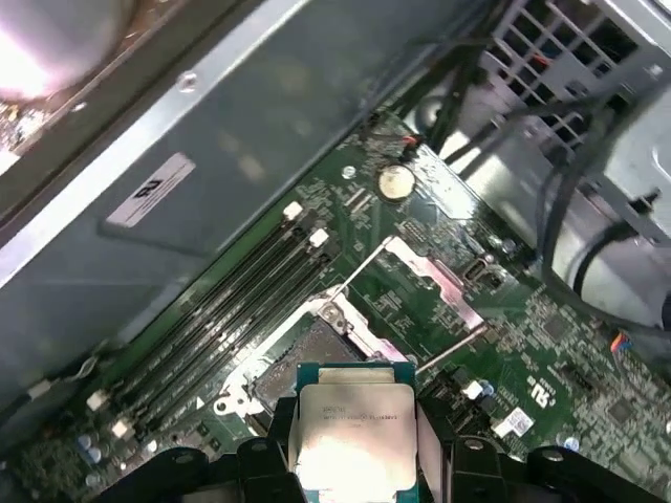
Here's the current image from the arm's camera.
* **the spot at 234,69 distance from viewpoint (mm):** 96
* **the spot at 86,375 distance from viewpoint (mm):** 227
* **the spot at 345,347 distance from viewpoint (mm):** 232
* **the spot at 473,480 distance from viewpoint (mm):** 95
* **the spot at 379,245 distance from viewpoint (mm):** 241
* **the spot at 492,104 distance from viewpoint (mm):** 262
